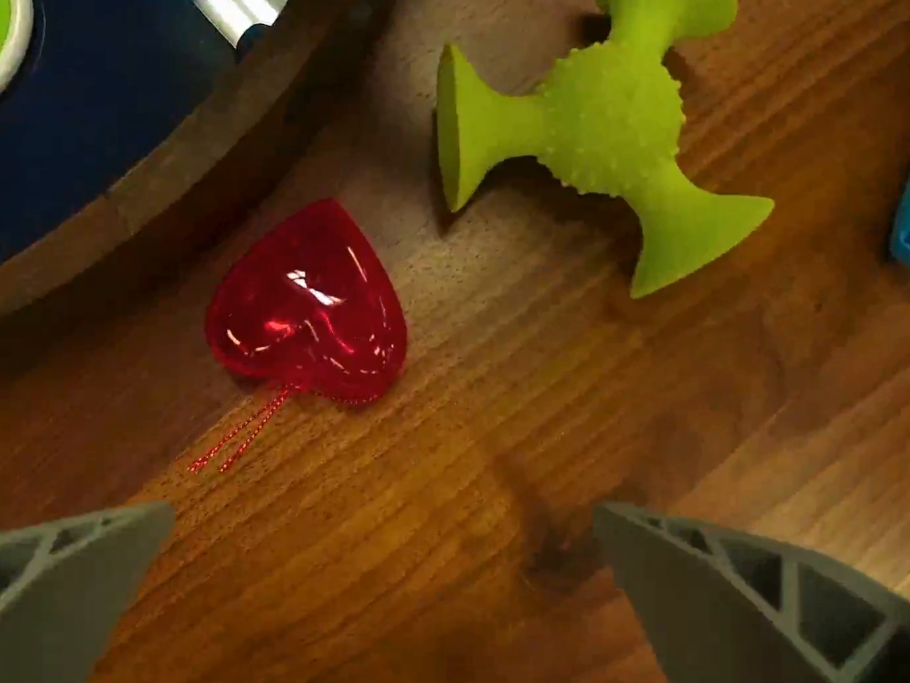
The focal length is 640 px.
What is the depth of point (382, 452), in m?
0.22
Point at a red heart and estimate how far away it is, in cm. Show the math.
Location: (306, 316)
Edge pixels: (252, 247), (372, 400)
Size in the image = √((372 - 252)² + (400 - 247)²) = 194 px
True size ≈ 6.1 cm
Depth = focal length × true size / size in the image = 640 × 6.1 / 194 = 20.1 cm
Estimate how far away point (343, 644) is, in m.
0.22
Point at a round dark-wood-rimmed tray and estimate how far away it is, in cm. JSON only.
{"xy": [230, 147], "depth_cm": 17.3}
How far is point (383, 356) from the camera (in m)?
0.20
